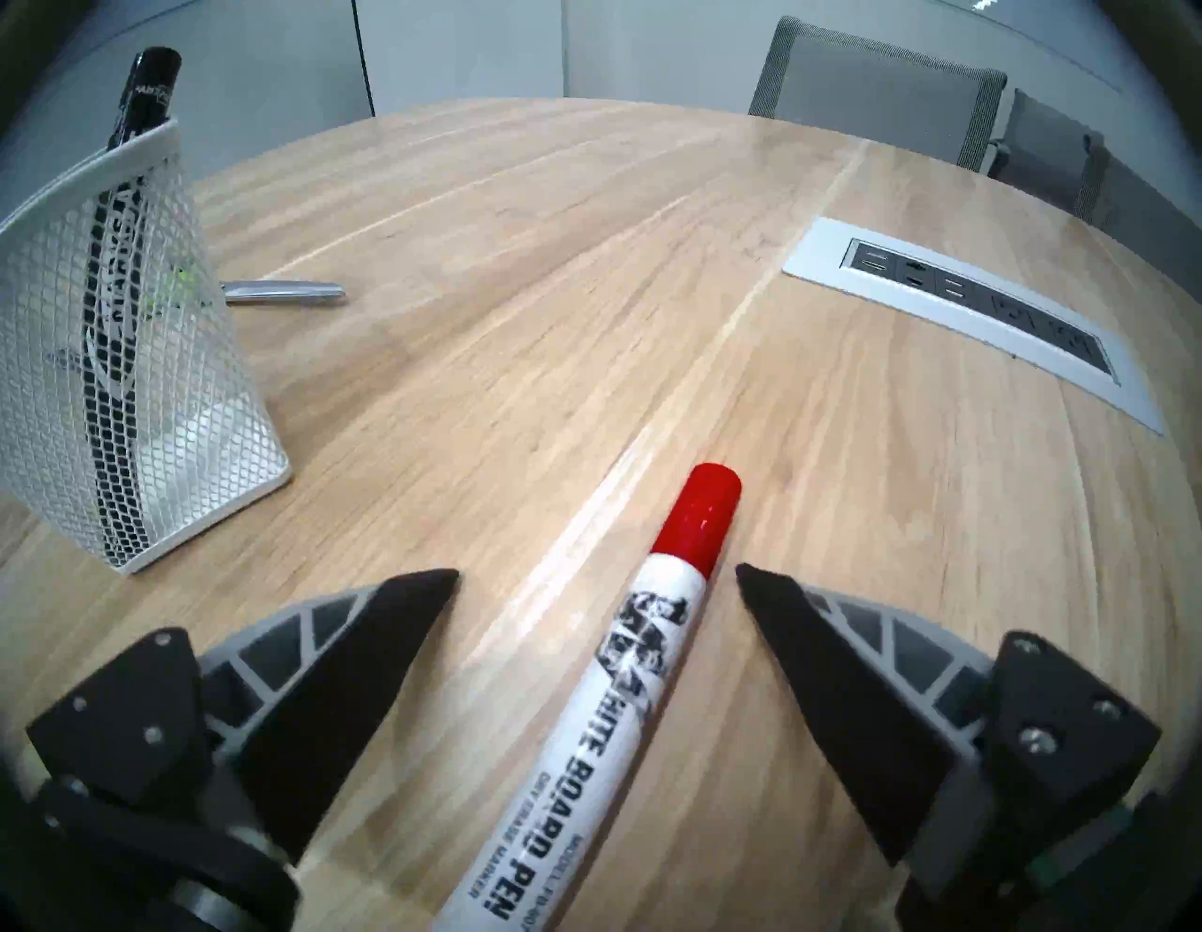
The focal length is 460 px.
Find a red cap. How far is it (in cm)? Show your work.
Position in the image: (699, 519)
Opposite edges: (675, 503), (728, 528)
Span in the image = sqrt((728 - 675)^2 + (528 - 503)^2) = 59 px
Physical span ≈ 1.6 cm
Depth = focal length * physical span / span in the image = 460 * 1.6 / 59 = 12.5 cm
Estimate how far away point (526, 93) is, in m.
2.103
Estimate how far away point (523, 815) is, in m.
0.075
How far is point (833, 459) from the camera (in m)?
0.156
